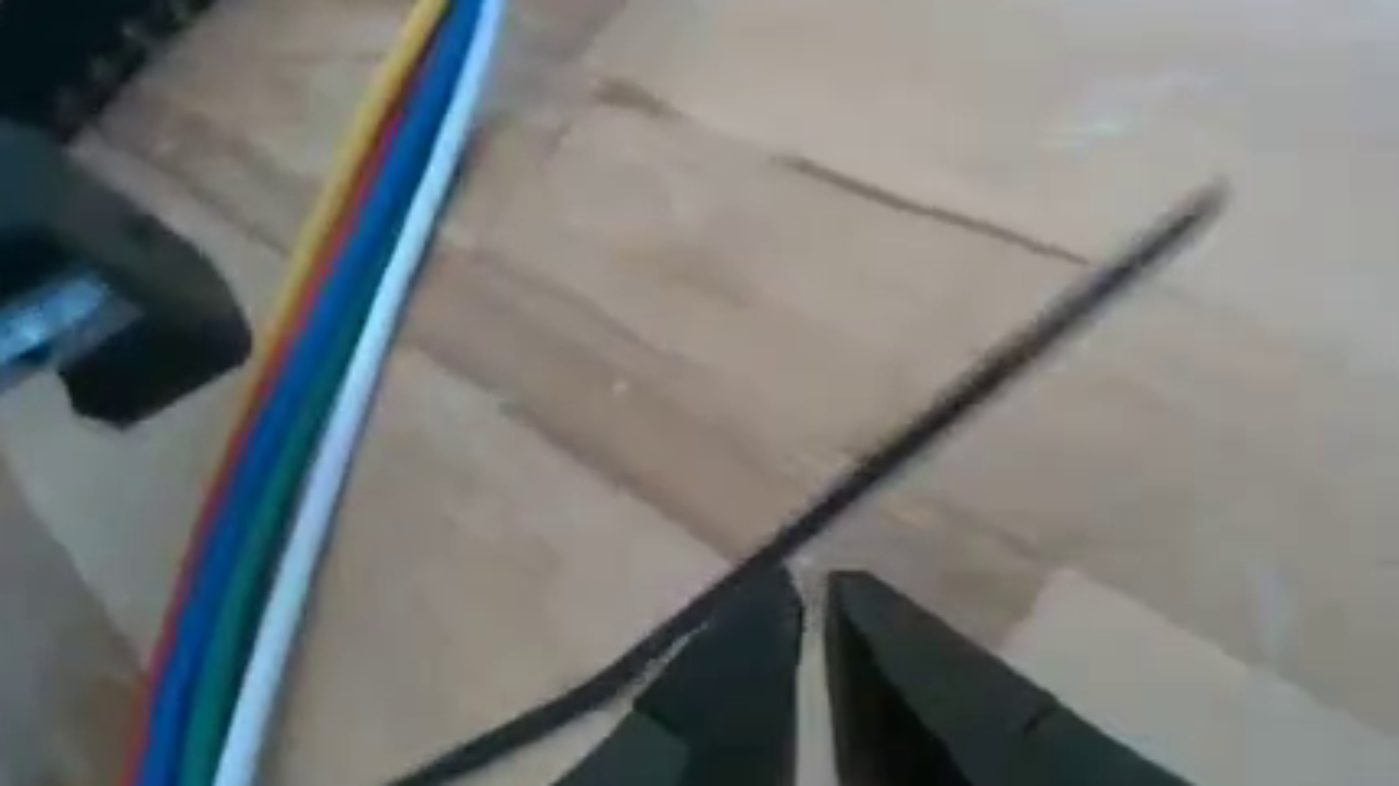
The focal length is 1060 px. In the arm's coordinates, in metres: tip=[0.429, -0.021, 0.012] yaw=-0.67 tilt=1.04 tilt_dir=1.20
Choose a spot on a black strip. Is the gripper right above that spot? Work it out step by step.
Black strip: at (1061, 321)
Where the gripper would land: (877, 678)
Gap right in the image ≈ 0.030 m
Gap up in the image ≈ 0.043 m
Image right, in the arm's axes = (cos(yaw), sin(yaw)) = (cos(-0.67), sin(-0.67)) = (0.784, -0.621)
Image up, in the arm's axes = (-sin(yaw), cos(yaw)) = (0.621, 0.784)
Move = gap right × image right + gap up × image up = 0.030 × (0.784, -0.621) + 0.043 × (0.621, 0.784) = (0.050, 0.015) m
New position = tip + move = (0.429, -0.021) + (0.050, 0.015) = (0.479, -0.006) m
Length of the move = √(0.050² + 0.015²) = 0.052 m
Lined up (within 0.02 m)? 0.052 ≥ 0.02, so no
